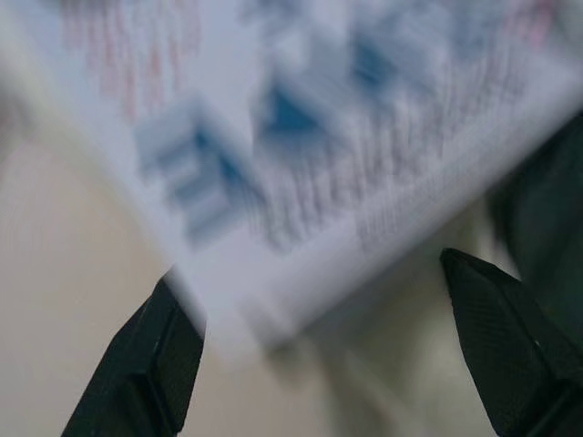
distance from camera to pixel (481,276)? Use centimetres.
about 8.4 cm

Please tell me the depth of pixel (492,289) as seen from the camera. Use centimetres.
about 8.0 cm

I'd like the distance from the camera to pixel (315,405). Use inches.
about 4.9 in

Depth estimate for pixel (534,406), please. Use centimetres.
about 6.6 cm

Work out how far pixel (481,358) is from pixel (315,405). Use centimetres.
about 6.1 cm

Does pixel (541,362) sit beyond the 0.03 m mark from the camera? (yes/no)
yes

